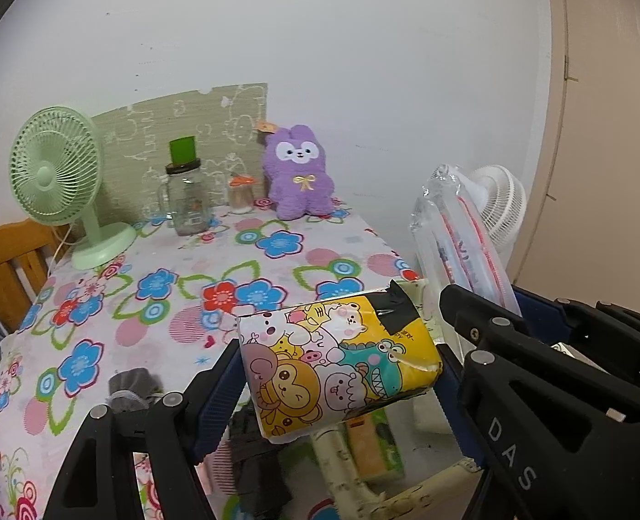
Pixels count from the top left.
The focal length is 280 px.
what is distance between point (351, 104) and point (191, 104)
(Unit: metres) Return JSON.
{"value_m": 0.384}
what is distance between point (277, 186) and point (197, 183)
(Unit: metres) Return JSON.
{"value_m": 0.163}
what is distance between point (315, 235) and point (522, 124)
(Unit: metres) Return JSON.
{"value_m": 0.960}
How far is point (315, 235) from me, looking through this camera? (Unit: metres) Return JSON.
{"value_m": 0.518}
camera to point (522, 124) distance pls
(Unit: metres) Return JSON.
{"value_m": 0.788}
